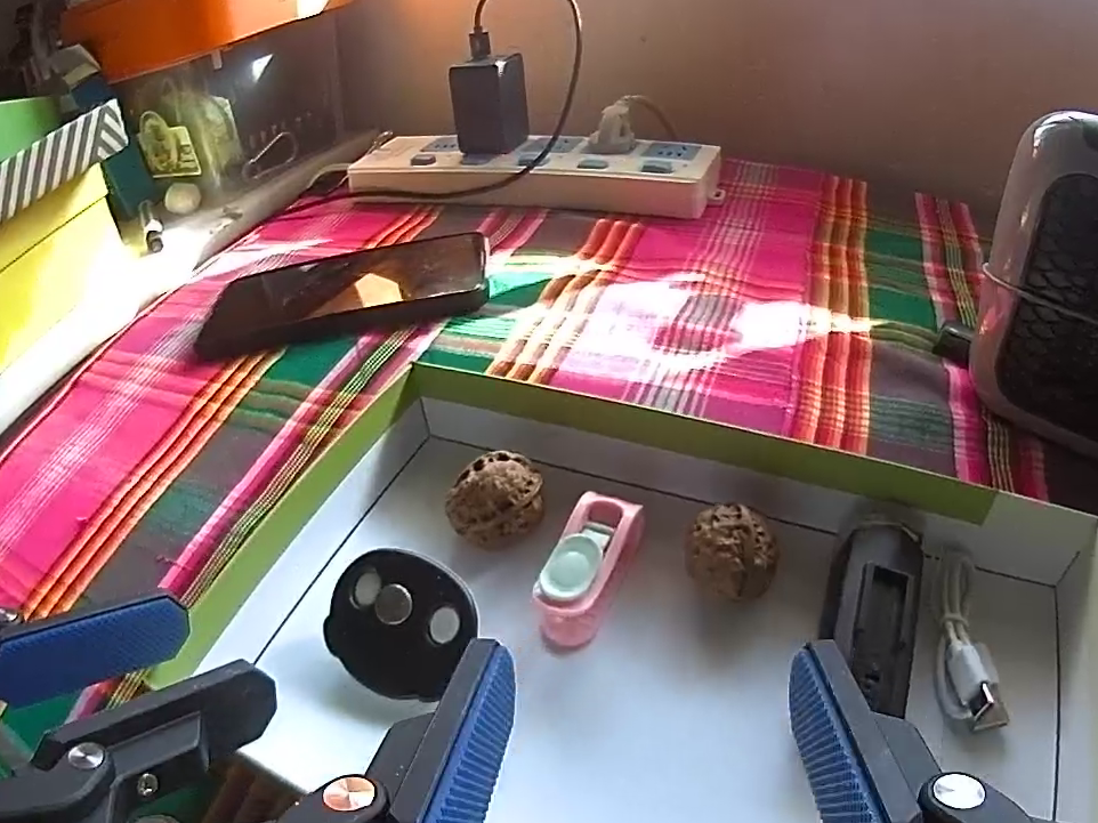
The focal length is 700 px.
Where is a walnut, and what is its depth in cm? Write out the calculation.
Location: (494, 500)
Edges: (461, 536), (532, 465)
Size in the image = sqrt((532 - 461)^2 + (536 - 465)^2) = 100 px
Actual size: about 3.1 cm
Distance = focal length * actual size / size in the image = 700 * 3.1 / 100 = 21.7 cm
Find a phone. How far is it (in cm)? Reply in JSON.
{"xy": [406, 283], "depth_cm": 32.8}
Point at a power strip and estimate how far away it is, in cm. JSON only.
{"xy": [672, 180], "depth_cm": 38.5}
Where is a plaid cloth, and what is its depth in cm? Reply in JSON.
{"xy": [812, 340], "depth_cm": 30.6}
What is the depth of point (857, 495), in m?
0.209
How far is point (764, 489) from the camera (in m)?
0.221
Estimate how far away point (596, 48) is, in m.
0.485
